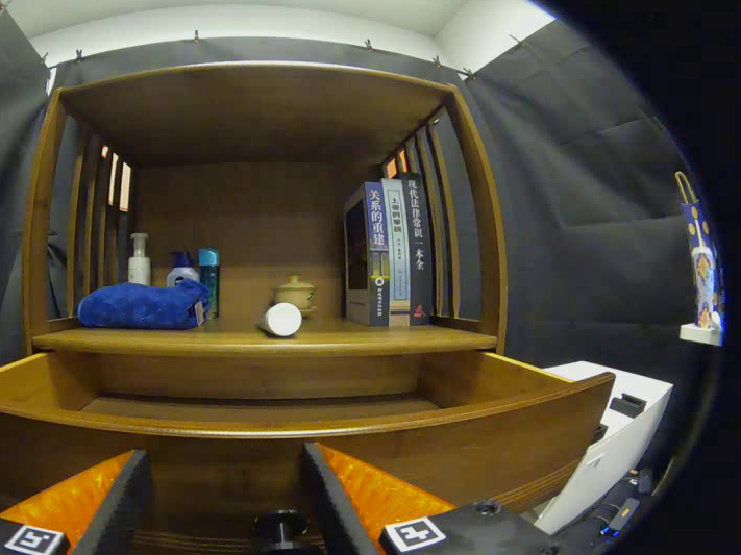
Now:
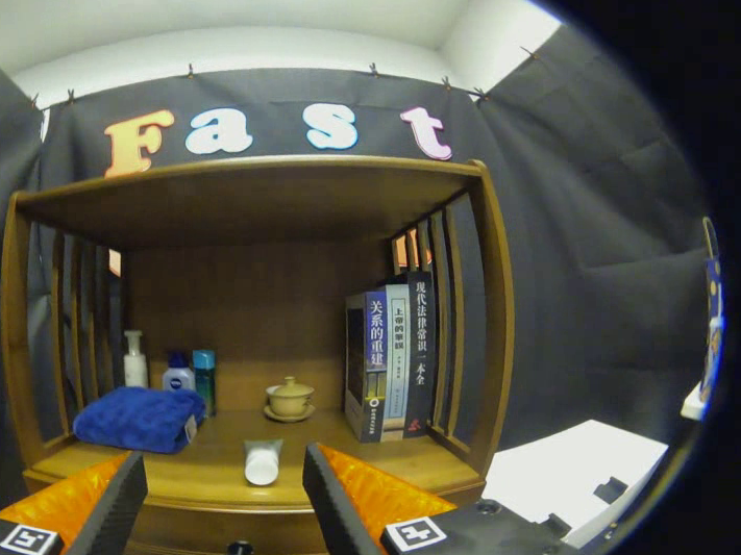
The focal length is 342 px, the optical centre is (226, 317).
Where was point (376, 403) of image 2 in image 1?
[382, 282]
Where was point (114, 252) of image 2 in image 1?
[126, 166]
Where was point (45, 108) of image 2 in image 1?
[53, 66]
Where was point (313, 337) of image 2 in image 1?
[312, 246]
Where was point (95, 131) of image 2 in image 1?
hidden
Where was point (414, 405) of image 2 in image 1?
[417, 290]
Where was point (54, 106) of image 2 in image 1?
[62, 64]
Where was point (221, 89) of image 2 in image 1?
[224, 51]
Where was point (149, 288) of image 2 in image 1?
[156, 203]
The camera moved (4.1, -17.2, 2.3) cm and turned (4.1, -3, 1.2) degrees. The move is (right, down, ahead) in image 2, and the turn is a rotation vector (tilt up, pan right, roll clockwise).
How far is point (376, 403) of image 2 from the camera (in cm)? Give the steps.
Same point in image 1: (382, 282)
Lens distortion: too large to triangulate
Depth ~ 44.8 cm
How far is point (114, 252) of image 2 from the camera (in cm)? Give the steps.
Same point in image 1: (126, 166)
Lens distortion: too large to triangulate
Depth ~ 68.1 cm
